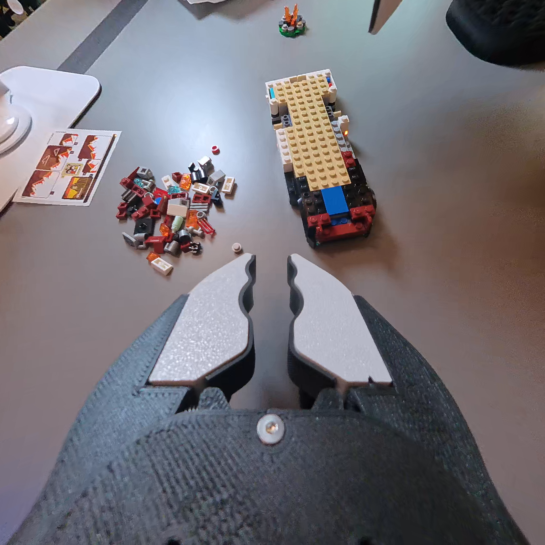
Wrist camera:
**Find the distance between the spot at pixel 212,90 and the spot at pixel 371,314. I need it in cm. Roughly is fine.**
30 cm

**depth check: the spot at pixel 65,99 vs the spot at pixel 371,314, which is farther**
The spot at pixel 65,99

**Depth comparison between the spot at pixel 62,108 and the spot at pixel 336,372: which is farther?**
The spot at pixel 62,108

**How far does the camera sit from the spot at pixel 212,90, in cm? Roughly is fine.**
26 cm

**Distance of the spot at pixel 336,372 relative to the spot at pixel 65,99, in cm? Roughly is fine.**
42 cm

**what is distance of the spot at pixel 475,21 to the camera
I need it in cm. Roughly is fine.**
23 cm

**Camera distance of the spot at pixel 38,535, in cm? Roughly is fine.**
4 cm

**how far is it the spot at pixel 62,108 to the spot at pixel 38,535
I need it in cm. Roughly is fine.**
39 cm

